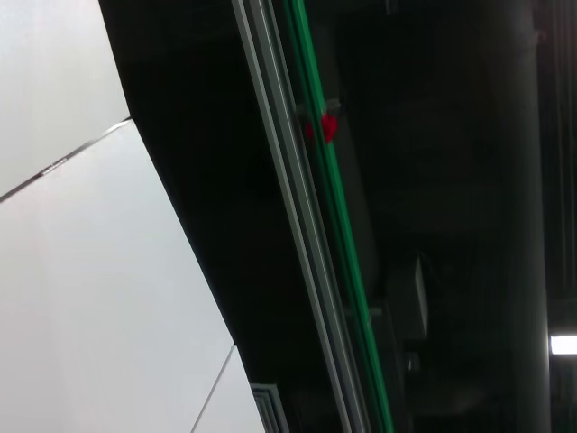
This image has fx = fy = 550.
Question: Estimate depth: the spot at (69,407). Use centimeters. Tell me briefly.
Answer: Around 54 cm.

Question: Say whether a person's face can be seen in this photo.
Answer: No

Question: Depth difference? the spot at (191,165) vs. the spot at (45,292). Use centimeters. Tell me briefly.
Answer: Just about 181 cm.

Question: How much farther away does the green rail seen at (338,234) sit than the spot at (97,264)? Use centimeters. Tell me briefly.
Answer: The green rail seen at (338,234) sits 159 cm further back.

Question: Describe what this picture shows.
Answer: A tilted view of a dark space with long grey rails or pipes and a green one running diagonally, a small red spot near the green one, large white panels on the left, and a bright light at the right edge.

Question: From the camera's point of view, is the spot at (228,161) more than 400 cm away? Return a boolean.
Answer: false

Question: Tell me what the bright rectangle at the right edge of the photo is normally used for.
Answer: Giving light

